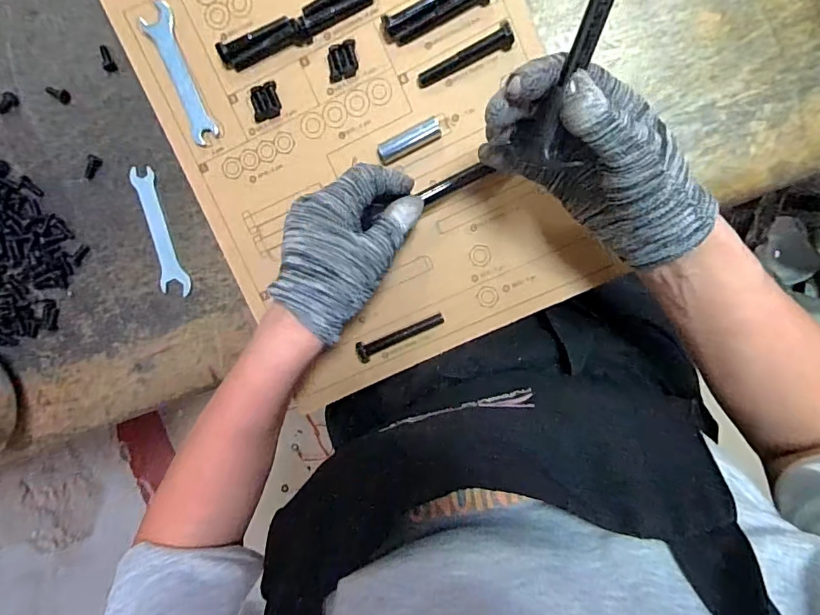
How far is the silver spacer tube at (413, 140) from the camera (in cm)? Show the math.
Edges: (378, 157), (440, 124)
True span parallel to the image plane ≈ 5.5 cm
Apparent span = √((440 - 378)² + (157 - 124)²) = 70 px
Focal length ≈ 480 px
Distance = focal length · true span / apparent span = 480 · 5.5 / 70 = 37.7 cm
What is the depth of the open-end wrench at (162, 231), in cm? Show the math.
Edges: (146, 165), (184, 297)
True span parallel to the image plane ≈ 11.6 cm
Apparent span = √((184 - 146)² + (297 - 165)²) = 137 px
Distance = focal length · true span / apparent span = 480 · 11.6 / 137 = 40.6 cm
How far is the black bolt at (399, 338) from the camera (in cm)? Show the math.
Edges: (356, 354), (444, 322)
True span parallel to the image plane ≈ 7.7 cm
Apparent span = √((444 - 356)² + (354 - 322)²) = 94 px
Distance = focal length · true span / apparent span = 480 · 7.7 / 94 = 39.3 cm
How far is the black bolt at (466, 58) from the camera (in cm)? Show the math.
Edges: (420, 88), (512, 31)
True span parallel to the image plane ≈ 8.1 cm
Apparent span = √((512 - 420)² + (88 - 31)²) = 108 px
Distance = focal length · true span / apparent span = 480 · 8.1 / 108 = 36.0 cm
